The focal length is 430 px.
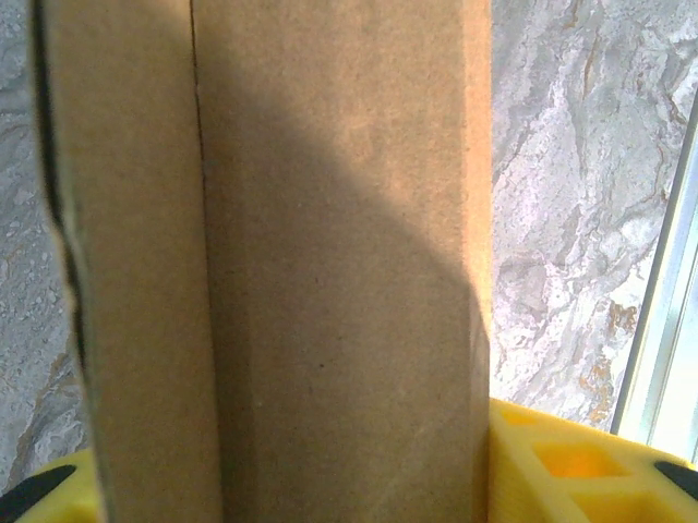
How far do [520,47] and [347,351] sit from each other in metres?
0.243

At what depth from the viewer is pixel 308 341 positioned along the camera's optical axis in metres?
0.065

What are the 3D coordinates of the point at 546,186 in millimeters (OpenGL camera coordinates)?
(110, 43, -244)

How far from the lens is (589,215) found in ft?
0.804

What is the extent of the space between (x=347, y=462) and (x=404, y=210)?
0.039m

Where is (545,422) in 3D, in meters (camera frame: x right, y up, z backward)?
(0.034, -0.029, -0.076)

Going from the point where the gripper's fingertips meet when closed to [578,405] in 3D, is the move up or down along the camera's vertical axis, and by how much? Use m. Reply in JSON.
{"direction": "down", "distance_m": 0.049}

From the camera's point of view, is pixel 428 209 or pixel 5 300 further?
pixel 5 300

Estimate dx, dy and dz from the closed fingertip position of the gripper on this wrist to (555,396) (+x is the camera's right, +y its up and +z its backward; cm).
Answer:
(11.6, -4.3, -15.4)

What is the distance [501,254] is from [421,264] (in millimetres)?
194

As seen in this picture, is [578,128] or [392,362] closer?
[392,362]

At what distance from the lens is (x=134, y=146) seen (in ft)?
0.160

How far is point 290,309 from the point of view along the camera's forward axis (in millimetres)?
65

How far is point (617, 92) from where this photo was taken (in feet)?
0.800

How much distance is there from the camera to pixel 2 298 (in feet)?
0.772

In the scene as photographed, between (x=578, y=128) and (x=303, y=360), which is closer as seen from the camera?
(x=303, y=360)

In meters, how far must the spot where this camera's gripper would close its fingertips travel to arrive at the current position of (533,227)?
0.190

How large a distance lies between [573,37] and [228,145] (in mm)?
256

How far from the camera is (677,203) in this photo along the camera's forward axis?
24.7cm

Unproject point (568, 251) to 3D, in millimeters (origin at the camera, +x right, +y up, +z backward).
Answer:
(124, 6, -245)

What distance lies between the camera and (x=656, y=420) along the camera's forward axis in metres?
0.248

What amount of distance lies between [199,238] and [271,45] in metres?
0.030

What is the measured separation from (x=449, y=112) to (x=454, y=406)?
0.045 m

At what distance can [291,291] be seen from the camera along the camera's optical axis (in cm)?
6.5

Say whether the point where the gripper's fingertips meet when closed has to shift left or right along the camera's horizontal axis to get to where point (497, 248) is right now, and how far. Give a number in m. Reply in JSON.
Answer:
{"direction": "right", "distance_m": 0.081}
